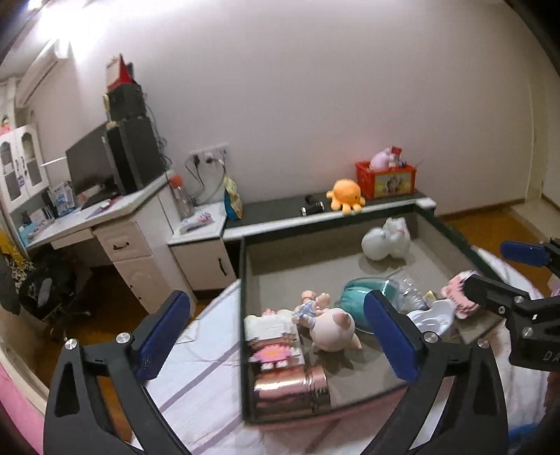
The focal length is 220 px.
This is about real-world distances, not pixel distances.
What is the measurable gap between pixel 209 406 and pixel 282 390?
0.285 feet

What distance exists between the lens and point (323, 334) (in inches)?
6.32

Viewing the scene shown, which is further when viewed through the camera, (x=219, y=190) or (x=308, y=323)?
(x=219, y=190)

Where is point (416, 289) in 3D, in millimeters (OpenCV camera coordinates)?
(169, 71, 211)

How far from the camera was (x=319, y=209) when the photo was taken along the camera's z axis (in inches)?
40.99

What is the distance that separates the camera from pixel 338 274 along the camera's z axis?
0.273 metres

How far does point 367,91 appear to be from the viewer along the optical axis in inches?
38.73

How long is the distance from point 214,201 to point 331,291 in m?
1.156

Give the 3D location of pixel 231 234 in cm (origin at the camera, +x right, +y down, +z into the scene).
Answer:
(-21.1, 2.0, 103.1)

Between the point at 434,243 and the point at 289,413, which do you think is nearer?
the point at 289,413

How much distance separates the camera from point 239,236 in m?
1.009

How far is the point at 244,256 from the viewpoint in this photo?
0.262 meters

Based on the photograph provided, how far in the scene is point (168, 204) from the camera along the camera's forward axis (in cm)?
107.0

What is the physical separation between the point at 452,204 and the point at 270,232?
1.858 m

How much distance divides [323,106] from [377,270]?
1085mm

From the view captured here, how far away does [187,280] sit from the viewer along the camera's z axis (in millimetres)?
1142

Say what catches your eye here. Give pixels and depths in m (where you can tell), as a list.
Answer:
- desk (104, 224): 0.769 m
- dark-rimmed tray (245, 287)
- pig doll (332, 333): 0.158 m
- rose-gold can (289, 388): 0.126 m

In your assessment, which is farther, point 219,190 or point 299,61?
point 219,190
